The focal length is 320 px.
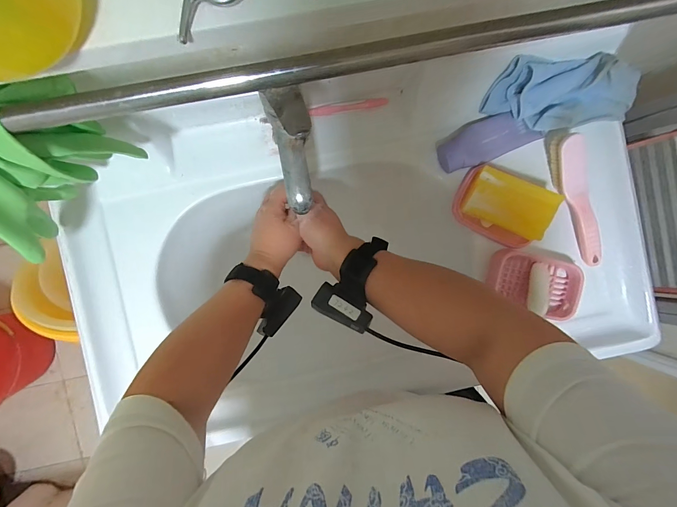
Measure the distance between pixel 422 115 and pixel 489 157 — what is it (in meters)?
0.114

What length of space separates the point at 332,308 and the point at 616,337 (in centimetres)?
45.3

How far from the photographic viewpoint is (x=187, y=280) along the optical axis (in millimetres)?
495

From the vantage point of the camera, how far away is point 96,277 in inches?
17.24

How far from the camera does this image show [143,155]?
1.151 ft

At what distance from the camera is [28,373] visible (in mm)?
1045

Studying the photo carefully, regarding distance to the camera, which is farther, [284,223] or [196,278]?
[196,278]

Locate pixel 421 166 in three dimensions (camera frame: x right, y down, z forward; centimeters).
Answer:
(13.4, -14.2, 52.8)

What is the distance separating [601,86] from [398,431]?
0.506 meters

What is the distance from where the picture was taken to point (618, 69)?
42.8cm

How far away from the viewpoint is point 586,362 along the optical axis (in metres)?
0.236

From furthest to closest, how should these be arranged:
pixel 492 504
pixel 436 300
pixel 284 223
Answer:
pixel 284 223
pixel 436 300
pixel 492 504

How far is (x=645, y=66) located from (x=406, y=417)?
2.936ft

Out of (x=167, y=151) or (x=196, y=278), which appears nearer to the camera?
(x=167, y=151)

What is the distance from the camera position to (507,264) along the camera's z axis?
1.615 ft

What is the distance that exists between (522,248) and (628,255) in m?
0.141

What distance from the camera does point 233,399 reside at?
1.581ft

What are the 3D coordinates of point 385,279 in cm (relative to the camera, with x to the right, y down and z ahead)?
(4.9, 2.7, 34.2)

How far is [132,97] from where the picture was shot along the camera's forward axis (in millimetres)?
223

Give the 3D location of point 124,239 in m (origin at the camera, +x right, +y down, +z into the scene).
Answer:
(-0.307, -0.020, 0.460)

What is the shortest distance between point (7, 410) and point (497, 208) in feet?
5.856

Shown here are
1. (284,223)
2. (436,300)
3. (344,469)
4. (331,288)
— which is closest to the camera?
(344,469)
